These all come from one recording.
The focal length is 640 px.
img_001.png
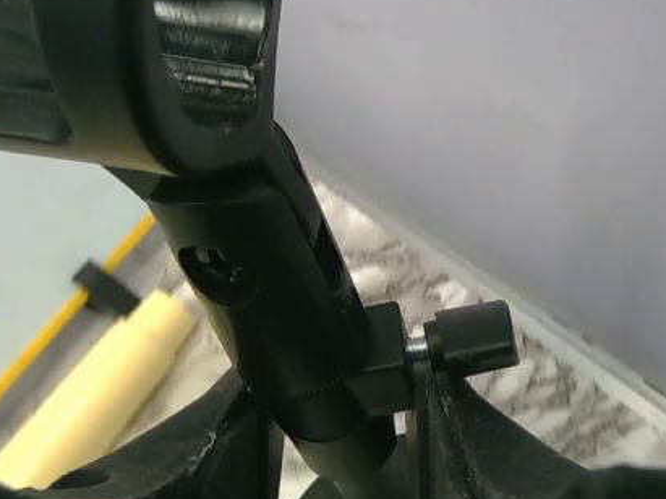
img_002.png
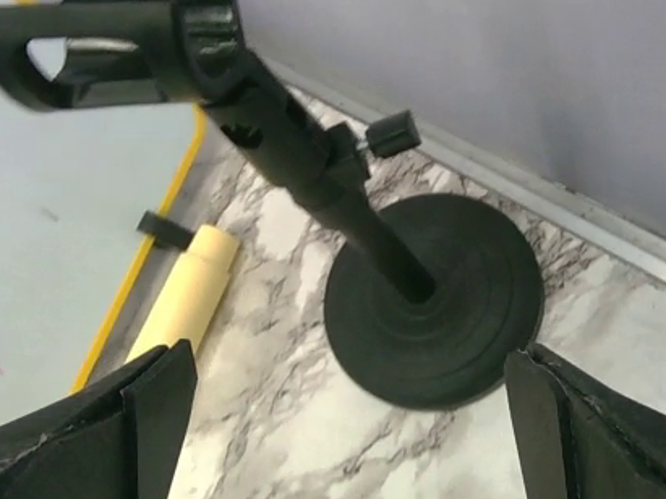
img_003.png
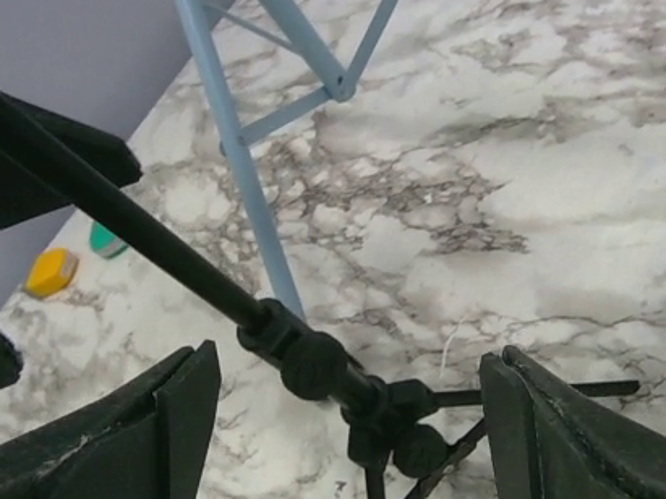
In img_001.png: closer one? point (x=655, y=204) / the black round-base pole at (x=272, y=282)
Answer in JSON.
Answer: {"estimate": "black round-base pole at (x=272, y=282)"}
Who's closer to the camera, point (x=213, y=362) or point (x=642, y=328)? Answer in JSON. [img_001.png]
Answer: {"estimate": "point (x=642, y=328)"}
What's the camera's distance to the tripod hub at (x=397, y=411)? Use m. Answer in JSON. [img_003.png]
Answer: {"estimate_m": 0.241}
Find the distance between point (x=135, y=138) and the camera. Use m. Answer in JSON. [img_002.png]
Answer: {"estimate_m": 0.386}
